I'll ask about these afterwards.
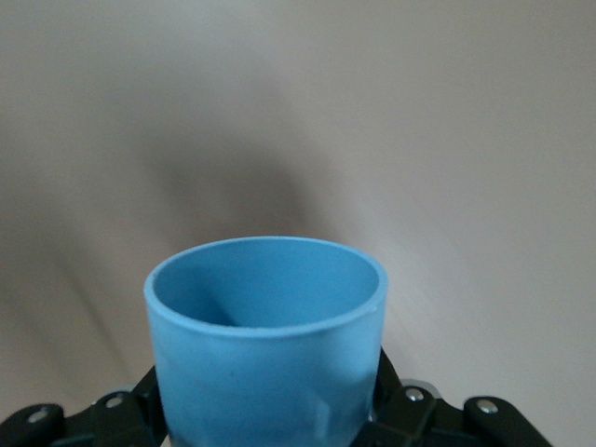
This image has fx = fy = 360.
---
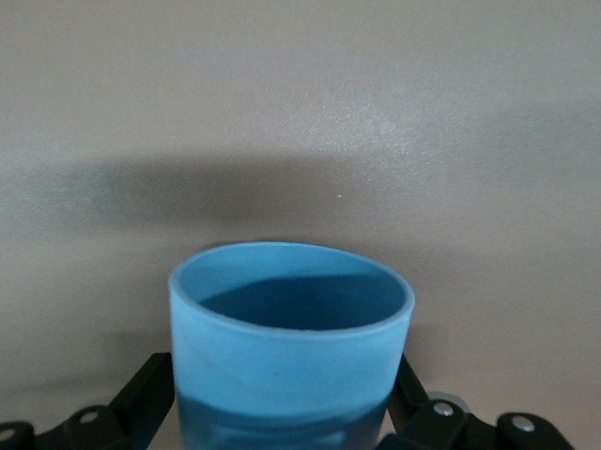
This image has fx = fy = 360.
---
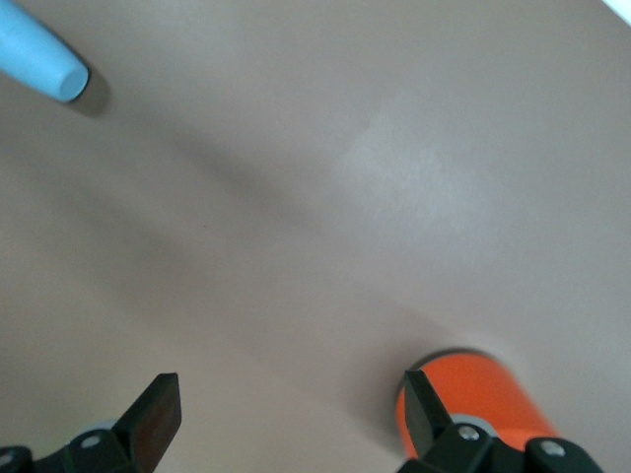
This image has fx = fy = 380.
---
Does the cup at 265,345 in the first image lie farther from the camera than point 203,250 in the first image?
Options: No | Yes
No
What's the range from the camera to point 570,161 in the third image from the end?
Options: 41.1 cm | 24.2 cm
24.2 cm
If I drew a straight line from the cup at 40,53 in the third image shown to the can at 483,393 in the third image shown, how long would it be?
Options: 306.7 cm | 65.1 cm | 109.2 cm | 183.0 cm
65.1 cm
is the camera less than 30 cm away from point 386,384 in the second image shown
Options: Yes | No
Yes
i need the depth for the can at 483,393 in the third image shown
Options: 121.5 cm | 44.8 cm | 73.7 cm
44.8 cm
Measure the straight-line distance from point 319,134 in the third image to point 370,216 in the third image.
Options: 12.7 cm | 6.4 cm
12.7 cm
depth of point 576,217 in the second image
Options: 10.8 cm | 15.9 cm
15.9 cm
